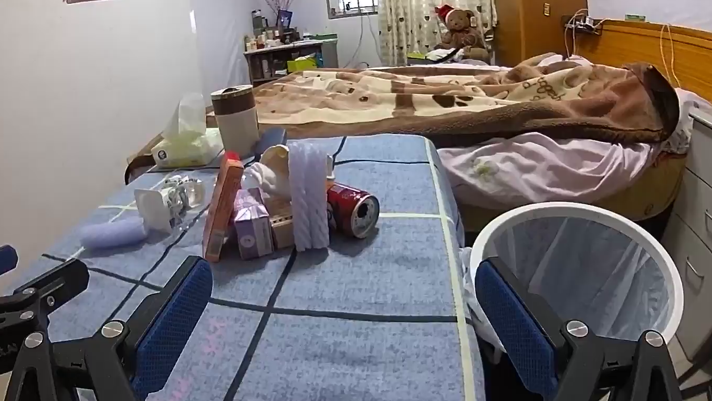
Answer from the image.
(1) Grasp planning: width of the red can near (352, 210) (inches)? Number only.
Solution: 2.3
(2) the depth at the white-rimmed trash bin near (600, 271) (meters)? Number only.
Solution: 0.290
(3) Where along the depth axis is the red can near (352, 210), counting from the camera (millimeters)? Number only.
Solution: 324
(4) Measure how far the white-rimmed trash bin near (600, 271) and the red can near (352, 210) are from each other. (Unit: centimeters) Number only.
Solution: 32.4
